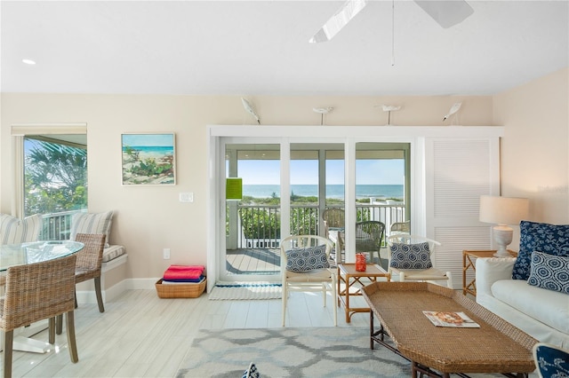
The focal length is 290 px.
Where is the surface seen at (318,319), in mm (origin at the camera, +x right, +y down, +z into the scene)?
(337, 1293, 2871)

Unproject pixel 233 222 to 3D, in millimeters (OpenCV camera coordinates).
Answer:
(-707, 461, 4027)

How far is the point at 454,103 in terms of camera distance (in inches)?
149

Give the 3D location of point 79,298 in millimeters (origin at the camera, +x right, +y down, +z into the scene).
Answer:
(-2377, 1274, 3379)

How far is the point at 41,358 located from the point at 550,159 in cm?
499

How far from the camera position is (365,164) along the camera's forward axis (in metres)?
3.91

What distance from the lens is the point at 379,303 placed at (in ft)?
7.11

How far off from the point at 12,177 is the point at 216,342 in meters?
3.43

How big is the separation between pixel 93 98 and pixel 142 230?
5.79 feet

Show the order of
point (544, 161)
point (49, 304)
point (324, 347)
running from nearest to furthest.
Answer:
point (49, 304)
point (324, 347)
point (544, 161)

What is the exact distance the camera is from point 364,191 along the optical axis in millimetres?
3912

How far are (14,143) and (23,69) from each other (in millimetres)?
1270

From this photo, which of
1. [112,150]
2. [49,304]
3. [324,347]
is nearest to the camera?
[49,304]

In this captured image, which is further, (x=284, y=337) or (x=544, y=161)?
(x=544, y=161)

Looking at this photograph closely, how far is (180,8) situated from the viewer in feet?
6.37

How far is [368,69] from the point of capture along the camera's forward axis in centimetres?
295

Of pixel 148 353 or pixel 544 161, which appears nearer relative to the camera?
pixel 148 353

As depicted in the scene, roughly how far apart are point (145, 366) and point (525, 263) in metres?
3.23

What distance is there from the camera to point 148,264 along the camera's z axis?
3750mm

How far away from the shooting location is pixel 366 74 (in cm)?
308

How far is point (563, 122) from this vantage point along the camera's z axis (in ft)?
9.47

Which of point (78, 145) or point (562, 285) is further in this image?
point (78, 145)

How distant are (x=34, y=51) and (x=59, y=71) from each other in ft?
1.48
